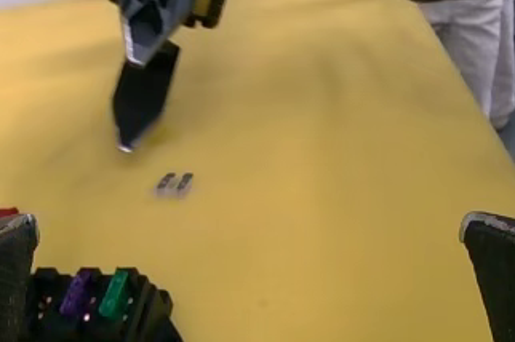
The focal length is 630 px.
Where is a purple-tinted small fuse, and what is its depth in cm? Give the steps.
Pixel: (72, 307)
Opposite edges: (69, 317), (87, 271)
Apparent span = sqrt((87 - 69)**2 + (317 - 271)**2) = 49 px
Physical span ~ 1.8 cm
Distance = focal length * physical span / apparent span = 630 * 1.8 / 49 = 23.1 cm
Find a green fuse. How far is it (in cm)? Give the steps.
Pixel: (112, 307)
Opposite edges: (107, 316), (127, 273)
Apparent span = sqrt((127 - 107)**2 + (316 - 273)**2) = 47 px
Physical span ~ 1.7 cm
Distance = focal length * physical span / apparent span = 630 * 1.7 / 47 = 22.8 cm
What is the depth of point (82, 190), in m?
0.33
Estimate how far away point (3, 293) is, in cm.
8.4
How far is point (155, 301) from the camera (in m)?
0.23
